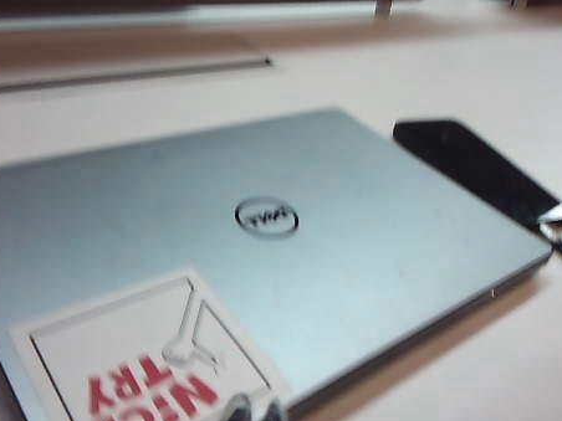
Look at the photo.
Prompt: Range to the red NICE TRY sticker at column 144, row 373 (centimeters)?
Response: 24.8 centimeters

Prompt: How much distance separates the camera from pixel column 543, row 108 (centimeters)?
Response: 65.2 centimeters

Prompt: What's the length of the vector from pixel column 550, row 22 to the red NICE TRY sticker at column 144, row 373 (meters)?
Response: 1.059 meters

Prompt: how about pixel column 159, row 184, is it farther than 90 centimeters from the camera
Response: No

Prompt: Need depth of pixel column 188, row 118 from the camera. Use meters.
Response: 0.492 meters

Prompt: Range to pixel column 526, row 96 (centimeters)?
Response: 68.0 centimeters

